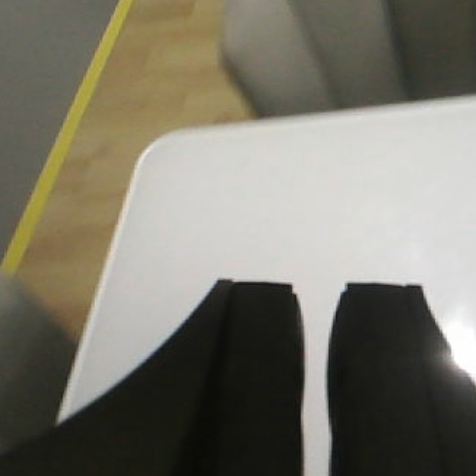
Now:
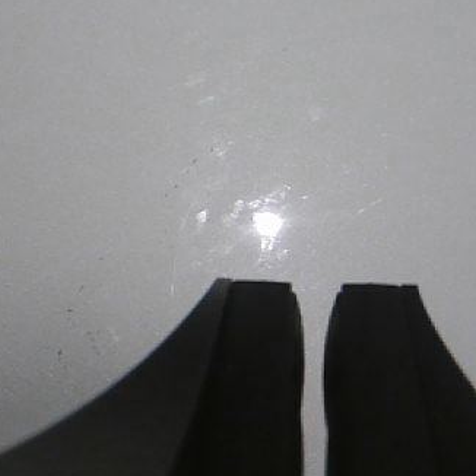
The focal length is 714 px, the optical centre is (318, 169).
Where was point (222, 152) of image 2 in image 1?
out of view
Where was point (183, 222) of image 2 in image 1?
out of view
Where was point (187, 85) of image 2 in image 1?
hidden
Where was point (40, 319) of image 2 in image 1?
out of view
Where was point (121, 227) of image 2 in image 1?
out of view
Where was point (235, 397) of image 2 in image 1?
on the gripper
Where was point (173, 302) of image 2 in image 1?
out of view
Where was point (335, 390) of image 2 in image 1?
on the gripper
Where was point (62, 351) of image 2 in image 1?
out of view
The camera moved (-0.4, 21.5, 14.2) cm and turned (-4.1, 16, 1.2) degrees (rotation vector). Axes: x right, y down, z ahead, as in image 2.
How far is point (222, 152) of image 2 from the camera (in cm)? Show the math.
Match in image 1: out of view, so can't triangulate
Depth by eye ≈ 38.6 cm
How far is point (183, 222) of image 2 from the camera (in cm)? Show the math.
Match in image 1: out of view, so can't triangulate
Depth by eye ≈ 36.4 cm
